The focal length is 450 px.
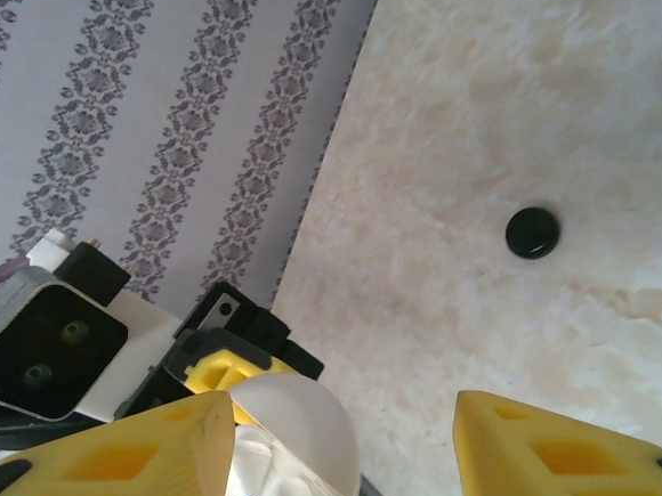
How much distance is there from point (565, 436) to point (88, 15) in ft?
2.330

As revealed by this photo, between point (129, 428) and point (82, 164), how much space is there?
0.646 m

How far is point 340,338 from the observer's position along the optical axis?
23.62 inches

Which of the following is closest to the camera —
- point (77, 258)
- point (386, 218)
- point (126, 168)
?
point (77, 258)

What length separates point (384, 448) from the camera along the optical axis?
0.495 meters

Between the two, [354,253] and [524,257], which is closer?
[524,257]

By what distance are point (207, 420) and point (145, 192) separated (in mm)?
659

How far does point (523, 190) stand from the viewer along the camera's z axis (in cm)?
43.5

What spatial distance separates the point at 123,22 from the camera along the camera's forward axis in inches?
23.99

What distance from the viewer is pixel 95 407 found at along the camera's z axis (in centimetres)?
18.6

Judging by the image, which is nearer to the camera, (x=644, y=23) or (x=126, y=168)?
(x=644, y=23)

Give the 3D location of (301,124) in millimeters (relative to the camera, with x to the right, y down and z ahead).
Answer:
(-51, -216, 786)

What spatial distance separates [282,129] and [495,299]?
488 millimetres

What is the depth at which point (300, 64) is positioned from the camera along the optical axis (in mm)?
759

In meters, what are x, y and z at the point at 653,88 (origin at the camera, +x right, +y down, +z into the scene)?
(0.267, -0.132, 0.360)

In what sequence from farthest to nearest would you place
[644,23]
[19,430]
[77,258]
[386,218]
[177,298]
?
1. [177,298]
2. [386,218]
3. [644,23]
4. [19,430]
5. [77,258]

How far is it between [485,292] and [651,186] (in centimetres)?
16.7

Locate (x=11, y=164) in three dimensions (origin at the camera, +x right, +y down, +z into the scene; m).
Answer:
(-0.410, -0.107, 0.580)

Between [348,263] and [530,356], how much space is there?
11.35 inches

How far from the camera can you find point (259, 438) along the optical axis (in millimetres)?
121

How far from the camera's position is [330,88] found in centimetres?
80.0

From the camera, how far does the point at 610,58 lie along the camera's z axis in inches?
15.60

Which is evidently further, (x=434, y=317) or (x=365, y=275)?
(x=365, y=275)
